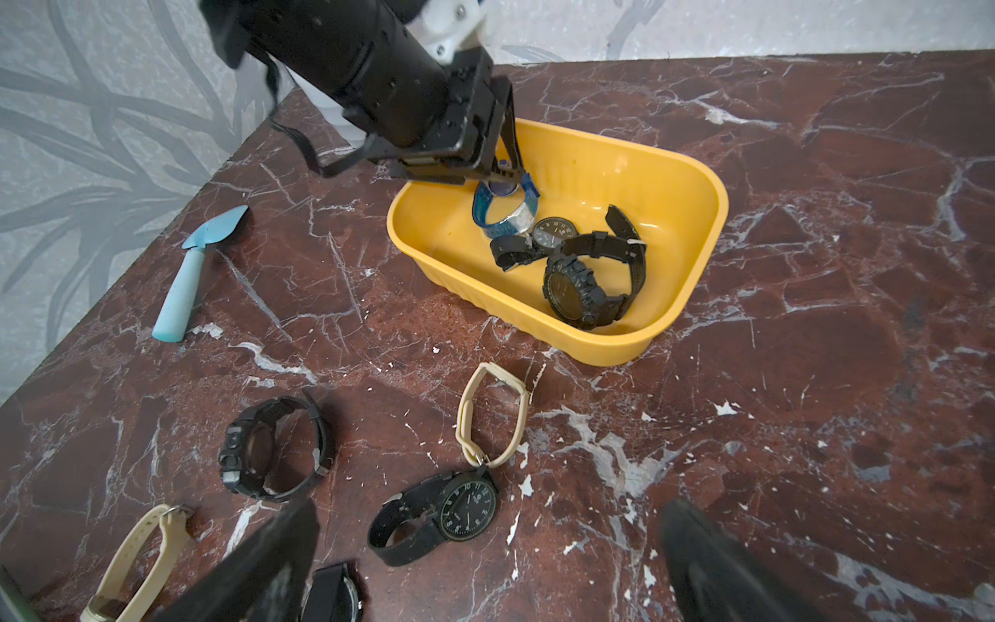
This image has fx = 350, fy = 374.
How far apart are the fingertips and the shallow yellow tub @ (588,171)? Roughly is fine. -> That's about 29 cm.
Looking at the gripper, is the black watch @ (585,307) off to its left or its right? -> Right, that's it.
Sideways distance, fingertips to the black-strapped watch @ (250,435)? Roughly is fine. -> 18 cm to the left or so.
